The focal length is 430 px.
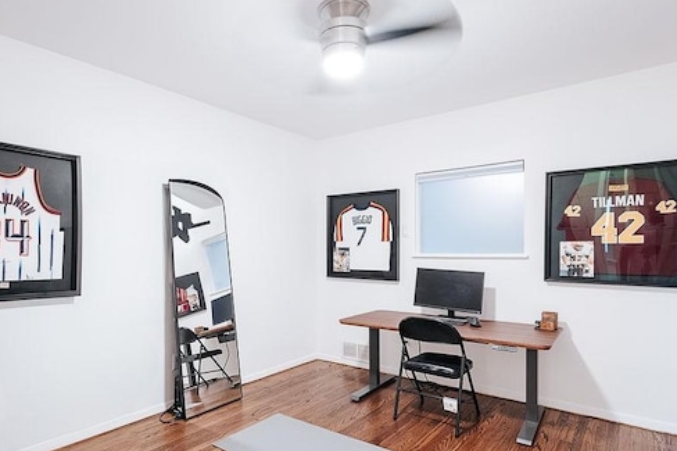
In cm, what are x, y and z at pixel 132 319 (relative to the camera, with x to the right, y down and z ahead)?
(-157, 72, 311)

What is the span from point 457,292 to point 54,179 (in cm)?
318

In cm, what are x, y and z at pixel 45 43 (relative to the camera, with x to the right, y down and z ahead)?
(-186, -115, 264)

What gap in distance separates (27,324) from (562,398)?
394 centimetres

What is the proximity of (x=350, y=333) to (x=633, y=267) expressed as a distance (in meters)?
2.61

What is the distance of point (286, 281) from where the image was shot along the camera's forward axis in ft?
15.0

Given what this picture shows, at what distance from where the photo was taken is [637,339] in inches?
128

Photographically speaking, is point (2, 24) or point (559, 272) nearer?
point (2, 24)

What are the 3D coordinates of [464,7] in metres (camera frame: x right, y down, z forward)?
(0.66, -1.15, 2.42)

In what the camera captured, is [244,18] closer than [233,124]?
Yes

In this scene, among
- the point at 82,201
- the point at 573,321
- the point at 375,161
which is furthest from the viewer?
the point at 375,161

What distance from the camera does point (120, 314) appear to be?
3.03 meters

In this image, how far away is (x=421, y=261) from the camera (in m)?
4.29

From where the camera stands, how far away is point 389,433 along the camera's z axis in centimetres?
302

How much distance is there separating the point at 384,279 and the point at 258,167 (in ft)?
5.68

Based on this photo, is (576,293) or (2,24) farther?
(576,293)

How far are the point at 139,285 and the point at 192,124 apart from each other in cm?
144

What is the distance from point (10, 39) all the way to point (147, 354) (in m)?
2.31

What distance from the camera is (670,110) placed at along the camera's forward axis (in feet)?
10.6

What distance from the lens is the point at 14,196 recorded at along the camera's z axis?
2469 mm

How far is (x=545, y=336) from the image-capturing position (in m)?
3.21

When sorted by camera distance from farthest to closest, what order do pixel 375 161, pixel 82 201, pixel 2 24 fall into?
1. pixel 375 161
2. pixel 82 201
3. pixel 2 24

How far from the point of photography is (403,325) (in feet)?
10.8
